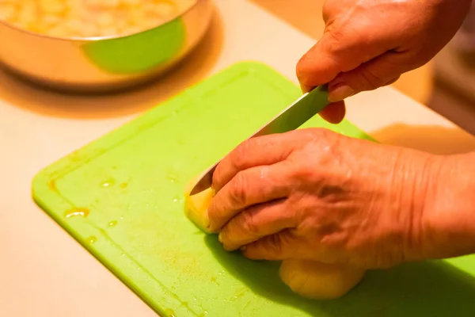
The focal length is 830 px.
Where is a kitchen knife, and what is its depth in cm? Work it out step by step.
Pixel: (279, 126)
Edges: (190, 192), (326, 91)
Size in the image = √((326 - 190)² + (192 - 91)²) = 169 px
Real size ≈ 9.5 cm
Distance = focal length × real size / size in the image = 830 × 9.5 / 169 = 46.7 cm
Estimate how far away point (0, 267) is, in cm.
45.0
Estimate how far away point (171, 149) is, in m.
0.513
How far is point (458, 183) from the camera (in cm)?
39.2
